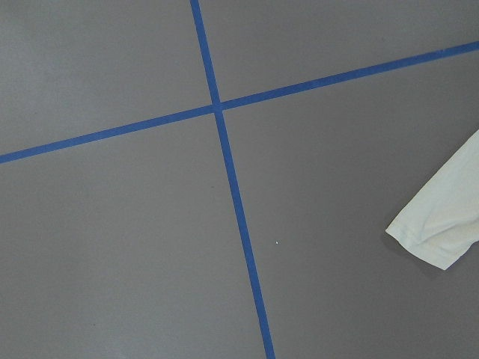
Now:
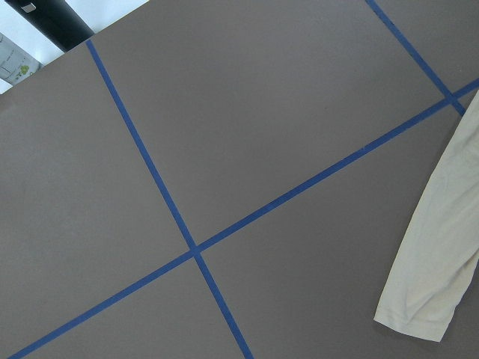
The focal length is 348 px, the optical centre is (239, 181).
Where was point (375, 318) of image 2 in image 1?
[387, 230]
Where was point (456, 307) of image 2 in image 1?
[473, 243]
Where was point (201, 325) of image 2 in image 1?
[203, 185]
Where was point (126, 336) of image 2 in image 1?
[119, 173]
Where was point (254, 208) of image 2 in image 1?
[297, 79]
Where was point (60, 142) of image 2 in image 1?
out of view
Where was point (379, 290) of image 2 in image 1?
[401, 204]
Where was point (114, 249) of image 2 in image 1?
[127, 78]
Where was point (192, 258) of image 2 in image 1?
[212, 114]
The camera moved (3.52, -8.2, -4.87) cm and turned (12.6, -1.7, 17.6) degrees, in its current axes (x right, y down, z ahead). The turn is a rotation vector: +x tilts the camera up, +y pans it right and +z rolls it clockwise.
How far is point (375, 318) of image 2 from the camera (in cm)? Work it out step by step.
Match in image 1: (387, 230)
Lens distortion: small
Corrected for the turn = (387, 230) rotated by (-12.6, 1.7, -17.6) degrees = (426, 259)
Shift in y = 259 - 318 = -59 px
Pixels from centre = 259 - 181 = 78 px
Depth = (focal length * move down - pixels from centre * move ahead) / shift = (348 * (-8.2) - 78 * (-4.87)) / (-59) = (-2853.6 - (-379.86)) / (-59) = -2473.74 / (-59) = 41.9 cm
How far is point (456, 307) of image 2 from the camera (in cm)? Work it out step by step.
Match in image 1: (473, 243)
Lens distortion: small
Corrected for the turn = (473, 243) rotated by (-12.6, 1.7, -17.6) degrees = (519, 245)
Shift in x = 519 - 456 = 63 px
Pixels from centre = 519 - 239 = 280 px
Depth = (focal length * move right - pixels from centre * move ahead) / shift = (348 * 3.52 - 280 * (-4.87)) / 63 = (1224.96 - (-1363.6)) / 63 = 2588.56 / 63 = 41.1 cm
